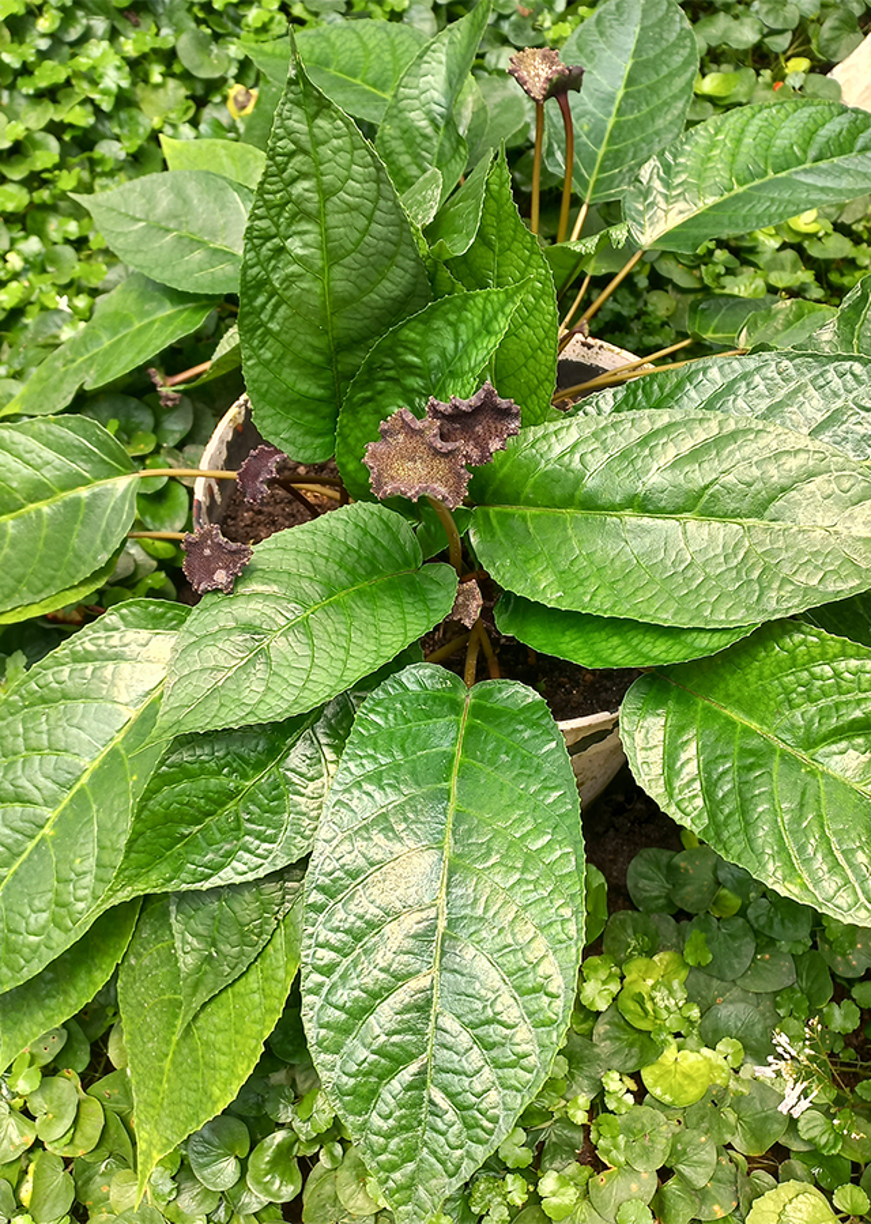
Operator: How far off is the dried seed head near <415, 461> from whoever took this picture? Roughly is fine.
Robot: 49 cm
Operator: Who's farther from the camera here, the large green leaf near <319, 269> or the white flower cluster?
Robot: The white flower cluster
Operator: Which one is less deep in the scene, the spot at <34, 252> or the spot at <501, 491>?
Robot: The spot at <501, 491>
